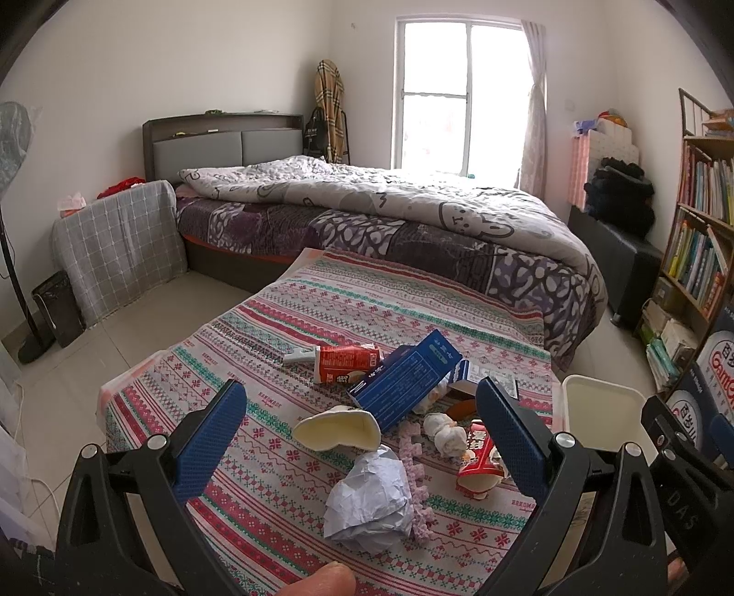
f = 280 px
Tell me how far into the scene point 582,331 sits, measured from the camera. Report lengths in meters. Round it. 0.6
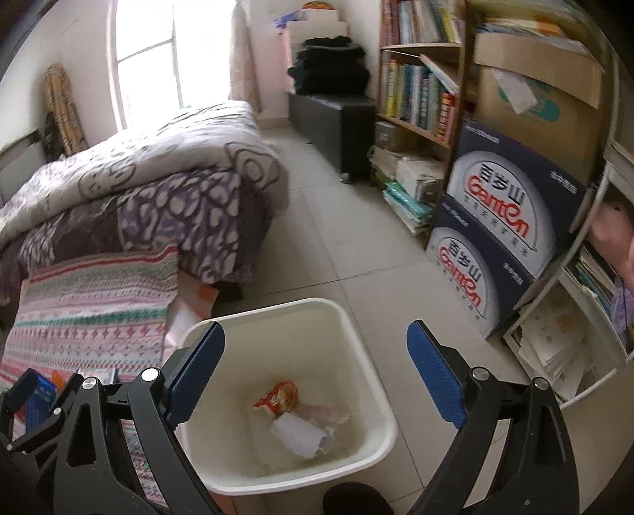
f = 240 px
Tell me how far into the scene the white bin at 356,337 sits, measured from the camera. Report lengths in meters. Round it. 0.3
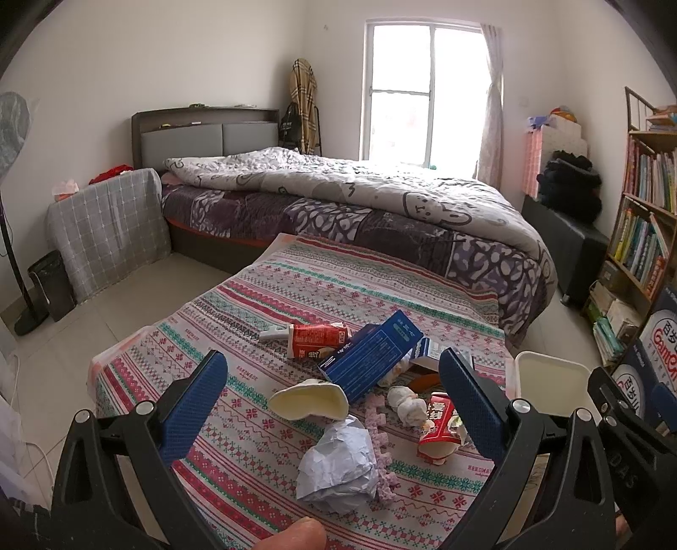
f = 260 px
Tell me how far into the scene the red carton at 317,339 sits, measured from the camera. Report lengths in meters. Round it. 0.4
